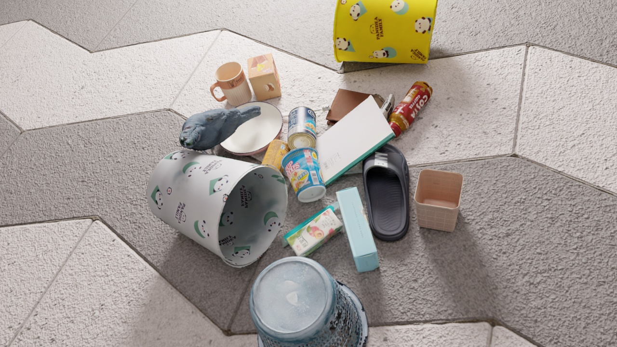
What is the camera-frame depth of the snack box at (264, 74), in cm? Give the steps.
Edges: (258, 55), (269, 99)
Physical size across the line of sight ≈ 13.4 cm
Apparent size = √((269 − 258)² + (99 − 55)²) = 45 px
Focal length ≈ 440 px
Depth = focal length × physical size / apparent size = 440 × 13.4 / 45 = 131.0 cm
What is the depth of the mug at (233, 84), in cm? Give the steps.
Edges: (232, 61), (232, 106)
Physical size across the line of sight ≈ 13.2 cm
Apparent size = 106 − 61 = 45 px
Depth = focal length × physical size / apparent size = 440 × 13.2 / 45 = 129.1 cm
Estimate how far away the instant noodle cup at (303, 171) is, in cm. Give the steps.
Edges: (297, 148), (310, 202)
Physical size across the line of sight ≈ 13.4 cm
Apparent size = √((310 − 297)² + (202 − 148)²) = 56 px
Depth = focal length × physical size / apparent size = 440 × 13.4 / 56 = 105.3 cm
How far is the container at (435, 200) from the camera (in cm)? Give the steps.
Edges: (442, 170), (433, 229)
Physical size across the line of sight ≈ 12.7 cm
Apparent size = √((442 − 433)² + (229 − 170)²) = 60 px
Depth = focal length × physical size / apparent size = 440 × 12.7 / 60 = 93.1 cm
